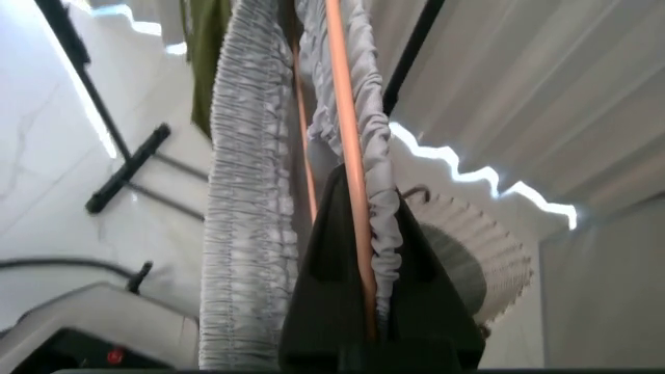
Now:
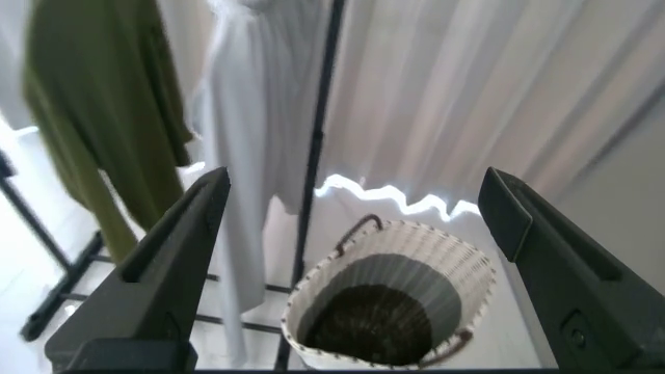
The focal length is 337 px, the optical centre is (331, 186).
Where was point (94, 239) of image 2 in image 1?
[152, 136]
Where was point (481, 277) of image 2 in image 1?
[516, 276]
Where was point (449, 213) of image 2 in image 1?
[501, 190]
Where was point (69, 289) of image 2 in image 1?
[128, 177]
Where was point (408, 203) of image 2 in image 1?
[461, 170]
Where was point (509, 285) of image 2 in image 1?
[540, 280]
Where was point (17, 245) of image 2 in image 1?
[88, 126]
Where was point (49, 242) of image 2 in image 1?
[114, 133]
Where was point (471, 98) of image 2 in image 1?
[571, 75]
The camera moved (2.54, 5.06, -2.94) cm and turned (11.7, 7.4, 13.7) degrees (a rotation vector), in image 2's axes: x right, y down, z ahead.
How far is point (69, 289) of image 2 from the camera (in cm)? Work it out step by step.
Same point in image 1: (128, 177)
Lens distortion: too large to triangulate
Estimated depth: about 105.5 cm
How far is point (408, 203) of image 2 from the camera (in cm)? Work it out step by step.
Same point in image 1: (461, 170)
Lens distortion: small
With the camera's turn undone = (461, 170) rotated by (-11.7, -7.4, -13.7) degrees = (415, 214)
Disparity in y = 214 - 203 = 11 px
Pixels from centre = 214 - 186 = 28 px
Depth = (focal length * move down - pixels from centre * move ahead) / disparity = (337 * 5.06 - 28 * (-2.94)) / 11 = (1705.22 - (-82.32)) / 11 = 1787.54 / 11 = 162.5 cm
